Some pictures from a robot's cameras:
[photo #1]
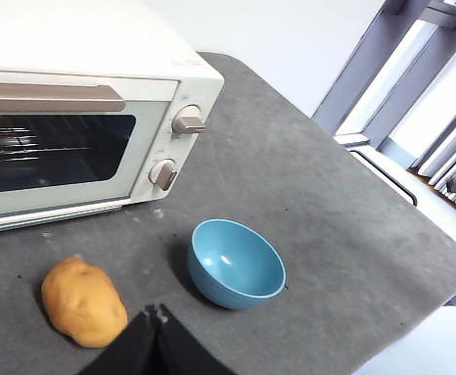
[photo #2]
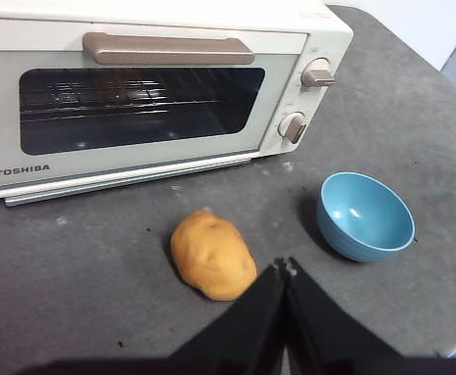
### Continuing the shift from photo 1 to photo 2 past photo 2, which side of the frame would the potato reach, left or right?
right

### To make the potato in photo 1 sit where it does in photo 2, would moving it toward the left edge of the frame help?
no

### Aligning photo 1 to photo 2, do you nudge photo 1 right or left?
right

